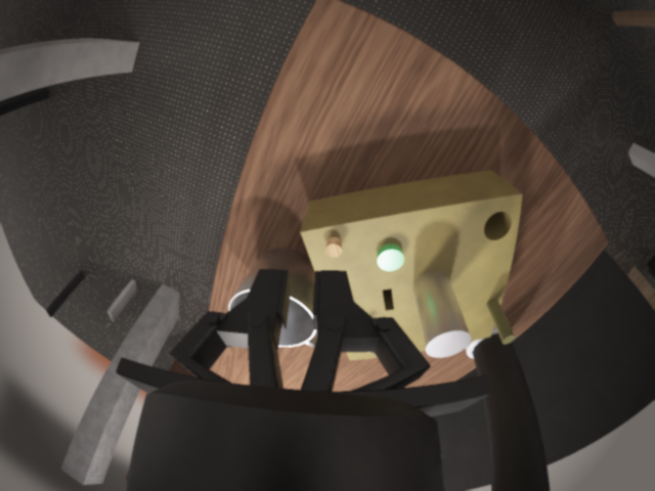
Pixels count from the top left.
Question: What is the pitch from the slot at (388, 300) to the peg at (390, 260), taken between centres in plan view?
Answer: 5.6 centimeters.

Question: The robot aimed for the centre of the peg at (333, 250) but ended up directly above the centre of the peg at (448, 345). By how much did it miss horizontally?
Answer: 10.3 centimeters.

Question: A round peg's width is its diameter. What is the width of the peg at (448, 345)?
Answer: 3.7 centimeters.

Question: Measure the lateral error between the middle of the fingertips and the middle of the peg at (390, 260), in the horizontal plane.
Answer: 8.0 centimeters.

